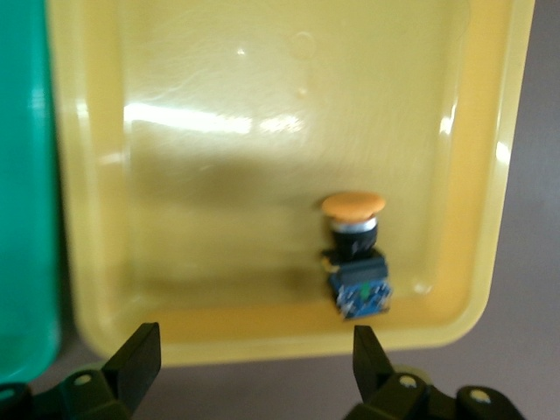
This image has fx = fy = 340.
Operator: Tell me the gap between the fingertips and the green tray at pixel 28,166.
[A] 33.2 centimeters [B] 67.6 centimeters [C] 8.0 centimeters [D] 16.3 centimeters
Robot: D
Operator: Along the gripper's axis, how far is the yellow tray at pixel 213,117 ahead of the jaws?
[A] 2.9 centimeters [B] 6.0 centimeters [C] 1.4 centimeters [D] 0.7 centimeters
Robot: B
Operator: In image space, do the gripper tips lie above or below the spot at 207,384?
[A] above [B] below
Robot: A
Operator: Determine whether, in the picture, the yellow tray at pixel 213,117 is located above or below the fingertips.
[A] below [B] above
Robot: B
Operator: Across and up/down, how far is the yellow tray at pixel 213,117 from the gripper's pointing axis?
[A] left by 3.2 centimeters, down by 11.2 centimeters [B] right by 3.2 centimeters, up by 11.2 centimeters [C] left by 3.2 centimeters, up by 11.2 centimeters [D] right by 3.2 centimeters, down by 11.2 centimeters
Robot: C
